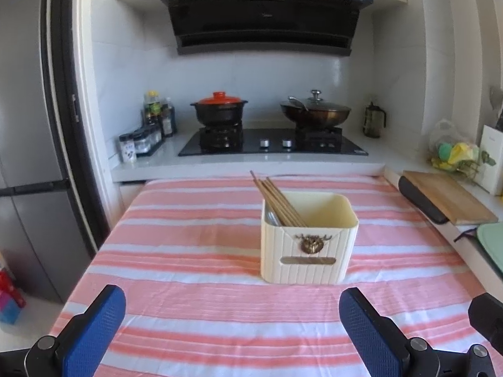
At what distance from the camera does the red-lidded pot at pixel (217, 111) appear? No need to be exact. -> 98 cm
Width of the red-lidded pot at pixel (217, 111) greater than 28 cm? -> Nope
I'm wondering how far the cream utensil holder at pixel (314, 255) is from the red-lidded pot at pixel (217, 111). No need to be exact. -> 78 cm
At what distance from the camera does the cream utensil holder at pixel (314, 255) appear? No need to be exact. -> 40 cm
